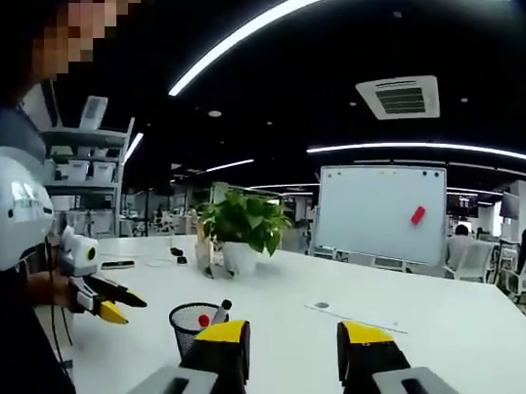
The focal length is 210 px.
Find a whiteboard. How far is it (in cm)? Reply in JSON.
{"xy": [370, 203], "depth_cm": 132.5}
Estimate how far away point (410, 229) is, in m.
1.158
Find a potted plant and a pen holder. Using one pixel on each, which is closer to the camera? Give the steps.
Potted plant: at (247, 223), depth ≈ 76.2 cm
Pen holder: at (185, 316), depth ≈ 28.2 cm
Depths: 28.2 < 76.2
Answer: pen holder
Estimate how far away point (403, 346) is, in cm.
32.8
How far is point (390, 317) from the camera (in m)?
0.469
